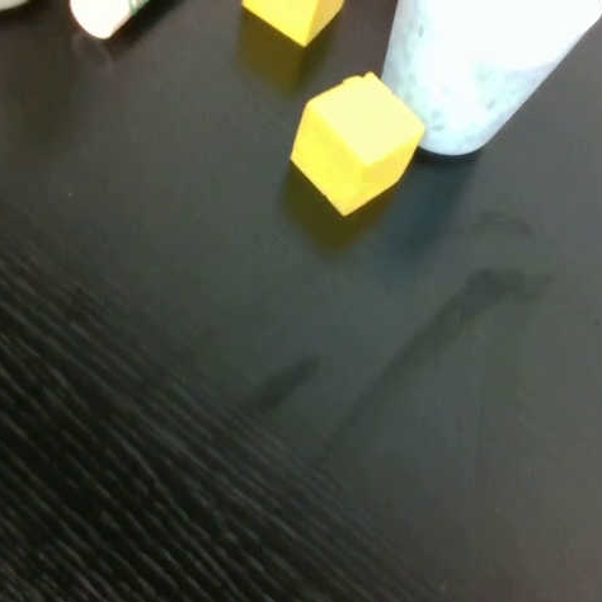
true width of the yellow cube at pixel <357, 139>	5 cm.
